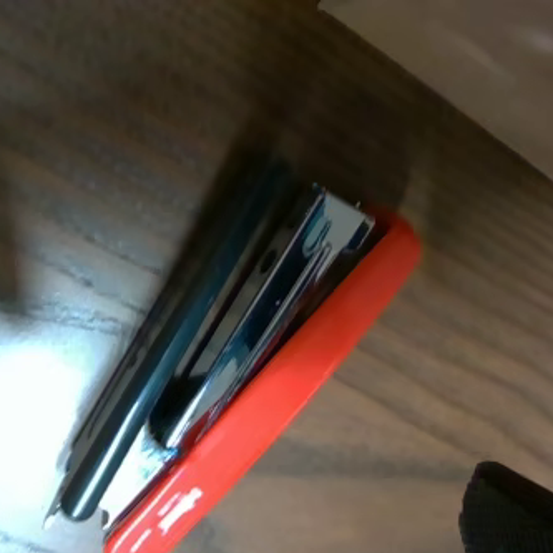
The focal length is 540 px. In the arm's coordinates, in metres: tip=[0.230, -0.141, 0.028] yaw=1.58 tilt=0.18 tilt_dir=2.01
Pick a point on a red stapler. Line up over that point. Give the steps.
Red stapler: pixel (251, 332)
Where the gripper would land: (183, 415)
Error right in the picture ≈ 0.015 m
Error up in the picture ≈ 0.019 m
Picture right, in the arm's axes = (cos(yaw), sin(yaw)) = (cos(1.58), sin(1.58)) = (-0.009, 1.000)
Picture up, in the arm's axes = (-sin(yaw), cos(yaw)) = (-1.000, -0.009)
Move = error right × picture right + error up × picture up = 0.015 × (-0.009, 1.000) + 0.019 × (-1.000, -0.009) = (-0.019, 0.015) m
Goal = tip + move = (0.230, -0.141) + (-0.019, 0.015) = (0.211, -0.126) m
Length of the move = √((-0.019)² + 0.015²) = 0.024 m
Lined up already (within 0.02 m)? 0.024 ≥ 0.02, so no
